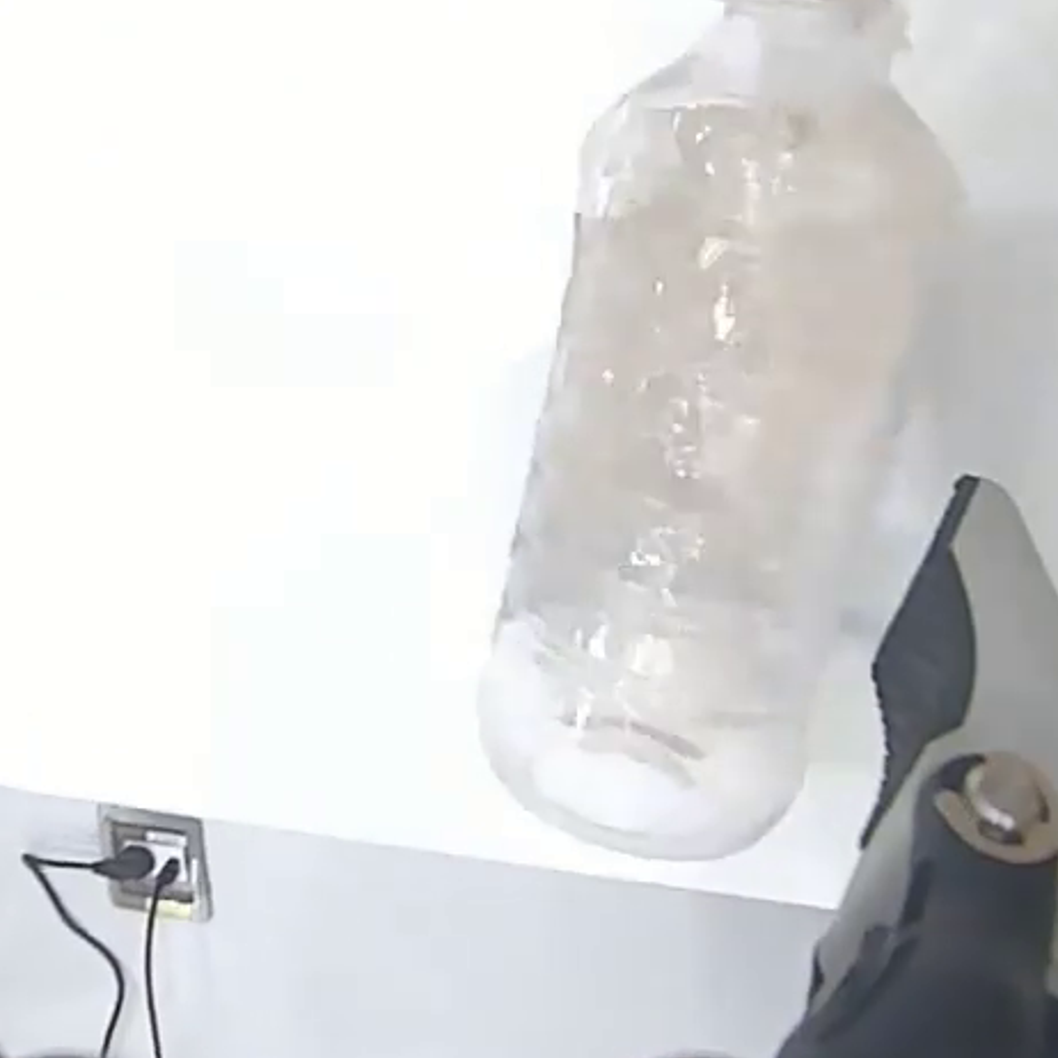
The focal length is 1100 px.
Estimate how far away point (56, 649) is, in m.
0.314
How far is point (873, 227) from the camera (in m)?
0.172
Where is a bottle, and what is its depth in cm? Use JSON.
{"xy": [761, 209], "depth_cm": 17.7}
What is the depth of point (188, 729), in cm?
30.4
